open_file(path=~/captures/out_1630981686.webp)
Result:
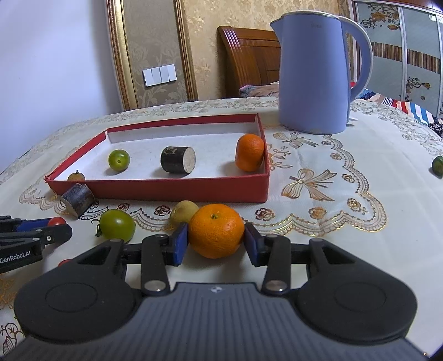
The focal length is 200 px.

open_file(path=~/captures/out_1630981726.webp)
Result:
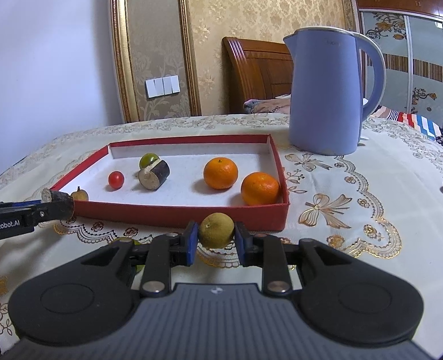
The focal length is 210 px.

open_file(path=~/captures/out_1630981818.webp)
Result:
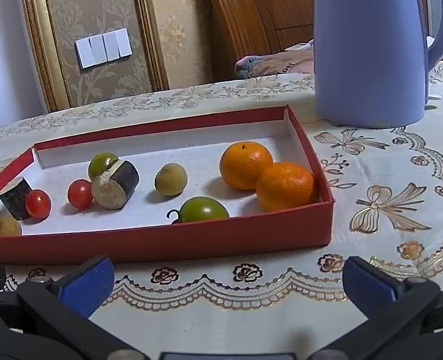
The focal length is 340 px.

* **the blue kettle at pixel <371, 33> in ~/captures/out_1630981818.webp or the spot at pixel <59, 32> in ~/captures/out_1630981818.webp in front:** the blue kettle at pixel <371, 33> in ~/captures/out_1630981818.webp
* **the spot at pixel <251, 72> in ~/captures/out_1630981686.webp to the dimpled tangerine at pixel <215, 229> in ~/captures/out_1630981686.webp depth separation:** 1.04 metres
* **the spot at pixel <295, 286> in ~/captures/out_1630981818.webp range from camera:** 0.19 metres
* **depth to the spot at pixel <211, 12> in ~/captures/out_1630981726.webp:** 0.98 metres
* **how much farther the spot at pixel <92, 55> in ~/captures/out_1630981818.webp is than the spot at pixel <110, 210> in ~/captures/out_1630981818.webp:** 0.67 metres
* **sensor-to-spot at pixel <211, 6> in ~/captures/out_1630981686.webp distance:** 0.96 metres
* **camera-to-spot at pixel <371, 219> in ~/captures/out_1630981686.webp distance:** 0.16 metres
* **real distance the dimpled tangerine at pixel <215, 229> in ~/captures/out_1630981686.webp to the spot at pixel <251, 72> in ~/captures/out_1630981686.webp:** 1.27 metres
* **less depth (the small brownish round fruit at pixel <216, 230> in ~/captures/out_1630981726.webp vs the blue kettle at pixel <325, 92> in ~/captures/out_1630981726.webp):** the small brownish round fruit
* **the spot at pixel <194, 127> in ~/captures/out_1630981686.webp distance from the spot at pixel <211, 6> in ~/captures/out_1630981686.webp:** 1.13 metres
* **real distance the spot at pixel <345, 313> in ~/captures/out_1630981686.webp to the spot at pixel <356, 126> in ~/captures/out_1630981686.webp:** 0.45 metres
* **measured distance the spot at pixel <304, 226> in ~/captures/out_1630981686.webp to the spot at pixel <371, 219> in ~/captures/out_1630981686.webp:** 0.08 metres
